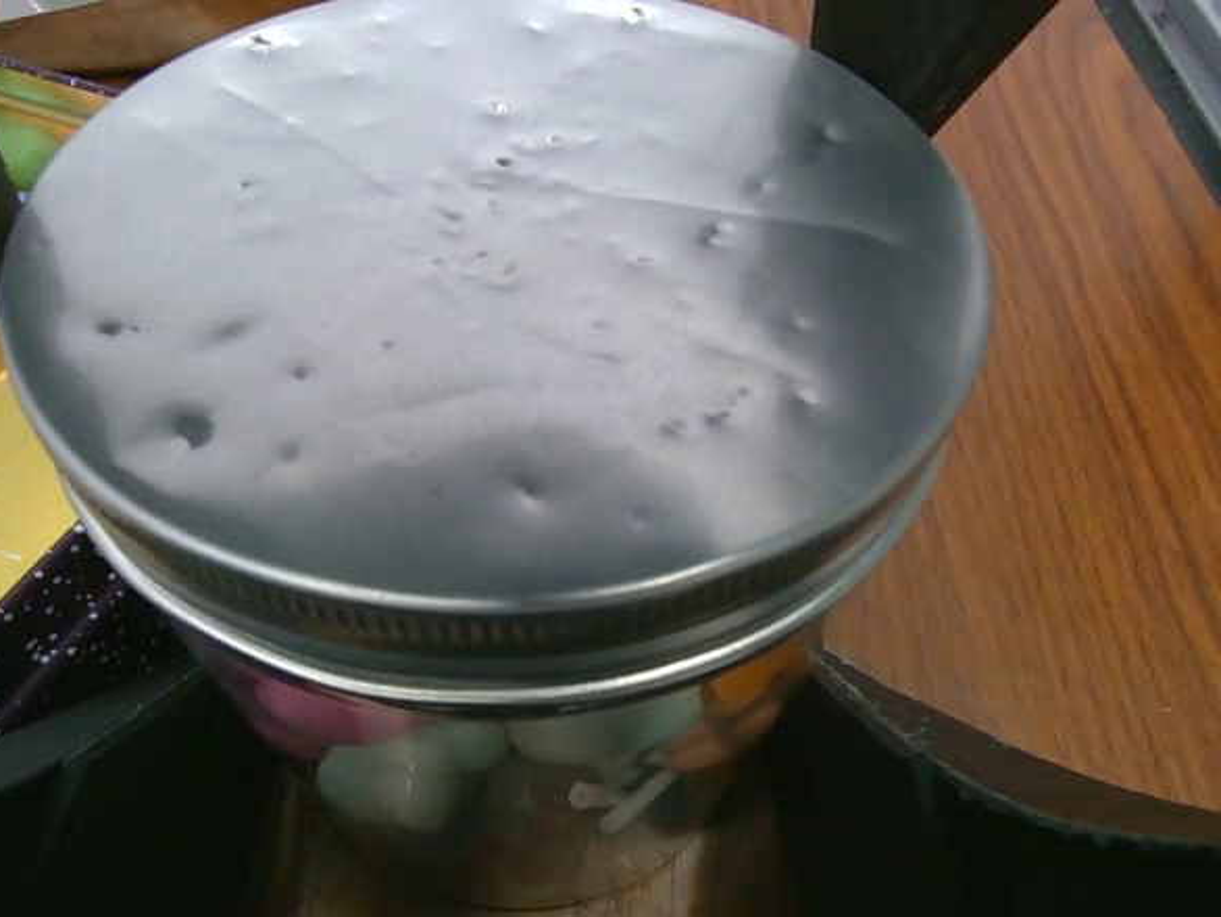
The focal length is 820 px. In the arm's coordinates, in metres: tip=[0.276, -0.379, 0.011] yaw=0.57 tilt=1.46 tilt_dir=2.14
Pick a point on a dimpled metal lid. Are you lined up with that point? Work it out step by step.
Dimpled metal lid: at (417, 307)
Spot straight below the gripper: (522, 640)
Error right in the picture ≈ -0.003 m
Error up in the picture ≈ -0.017 m (as if seen from straight overhead; perspective puts the point's pixel above the landing spot)
Picture right, in the arm's axes = (cos(yaw), sin(yaw)) = (cos(0.57), sin(0.57)) = (0.842, 0.540)
Picture up, in the arm's axes = (-sin(yaw), cos(yaw)) = (-0.540, 0.842)
Move = error right · picture right + error up · picture up = -0.003 · (0.842, 0.540) + (-0.017) · (-0.540, 0.842) = (0.007, -0.016) m
Target = tip + move = (0.276, -0.379) + (0.007, -0.016) = (0.283, -0.395) m
Distance to move = √(0.007² + (-0.016)²) = 0.017 m
Lined up (within 0.02 m)? 0.017 < 0.02, so yes
